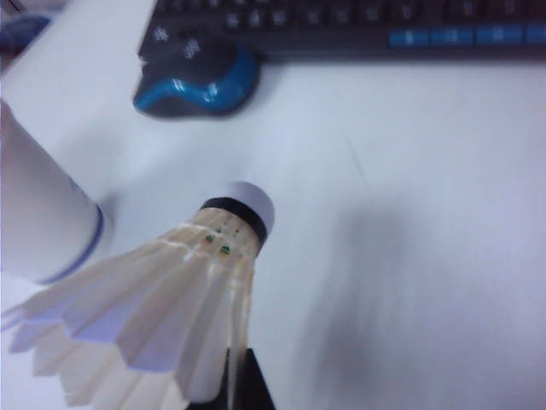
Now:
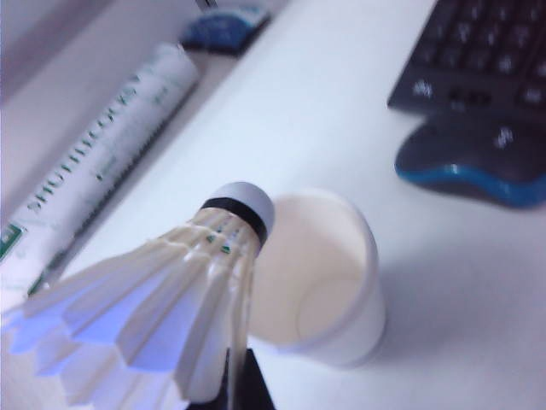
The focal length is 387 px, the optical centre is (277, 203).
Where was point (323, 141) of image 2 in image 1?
[87, 99]
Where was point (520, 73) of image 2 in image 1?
[224, 5]
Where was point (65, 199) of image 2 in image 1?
out of view
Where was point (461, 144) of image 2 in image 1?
[168, 65]
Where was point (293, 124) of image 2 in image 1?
[64, 90]
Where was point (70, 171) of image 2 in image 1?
out of view
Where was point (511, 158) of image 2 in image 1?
[204, 68]
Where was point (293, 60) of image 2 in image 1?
[75, 38]
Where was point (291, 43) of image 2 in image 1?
[76, 25]
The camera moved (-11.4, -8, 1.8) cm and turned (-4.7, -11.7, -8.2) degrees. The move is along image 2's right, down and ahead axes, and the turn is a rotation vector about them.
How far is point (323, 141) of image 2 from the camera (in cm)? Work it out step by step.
In image 1: (87, 99)
Lens distortion: small
With the camera's turn undone = (87, 99) rotated by (4.7, 11.7, 8.2) degrees = (191, 53)
Shift in x = 191 - 323 = -132 px
Pixels from centre = 191 - 277 = -86 px
Depth = (focal length × move right - pixels from centre × move ahead) / shift = (387 × (-11.4) - (-86) × 1.8) / (-132) = (-4411.8 - (-154.8)) / (-132) = -4257 / (-132) = 32.2 cm
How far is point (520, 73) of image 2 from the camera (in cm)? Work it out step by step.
In image 1: (224, 5)
Lens distortion: small
With the camera's turn undone = (224, 5) rotated by (4.7, 11.7, 8.2) degrees = (335, -37)
Shift in x = 335 - 520 = -185 px
Pixels from centre = 335 - 277 = 58 px
Depth = (focal length × move right - pixels from centre × move ahead) / shift = (387 × (-11.4) - 58 × 1.8) / (-185) = (-4411.8 - 104.4) / (-185) = -4516.2 / (-185) = 24.4 cm
